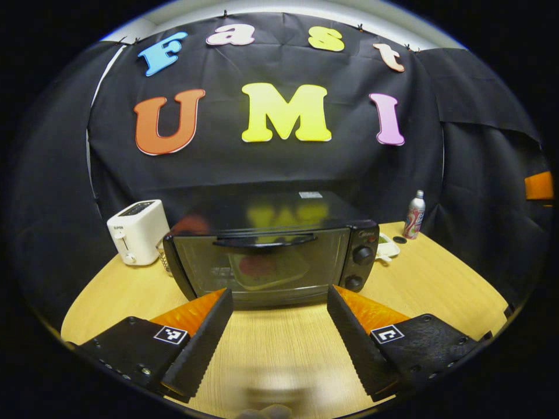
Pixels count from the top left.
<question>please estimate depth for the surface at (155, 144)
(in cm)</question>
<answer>~53.8cm.</answer>
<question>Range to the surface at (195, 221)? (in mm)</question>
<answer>~277mm.</answer>
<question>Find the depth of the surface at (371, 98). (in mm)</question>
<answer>~582mm.</answer>
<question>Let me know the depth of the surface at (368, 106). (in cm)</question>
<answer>~59.5cm.</answer>
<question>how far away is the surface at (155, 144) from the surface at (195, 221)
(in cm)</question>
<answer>~51.2cm.</answer>
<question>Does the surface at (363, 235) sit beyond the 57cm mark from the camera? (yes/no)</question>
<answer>No.</answer>
